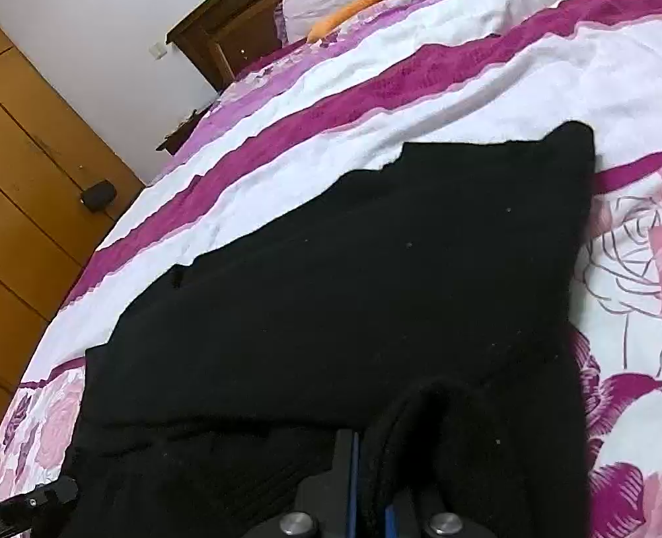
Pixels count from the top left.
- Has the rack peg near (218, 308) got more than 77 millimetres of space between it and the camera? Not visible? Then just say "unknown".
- unknown
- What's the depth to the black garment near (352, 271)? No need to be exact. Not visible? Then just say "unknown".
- 185 millimetres
